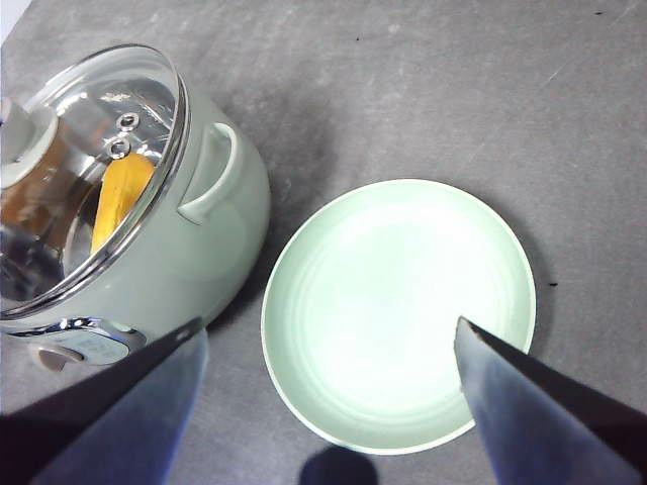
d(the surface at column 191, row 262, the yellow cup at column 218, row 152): not in view
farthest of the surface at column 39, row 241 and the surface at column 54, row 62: the surface at column 54, row 62
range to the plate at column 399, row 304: 34.5 centimeters
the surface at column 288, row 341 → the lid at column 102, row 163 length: 25.8 centimeters
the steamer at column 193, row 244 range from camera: 33.0 centimeters
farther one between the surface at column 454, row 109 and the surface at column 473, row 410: the surface at column 454, row 109
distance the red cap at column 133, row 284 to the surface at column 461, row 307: no red cap in this image
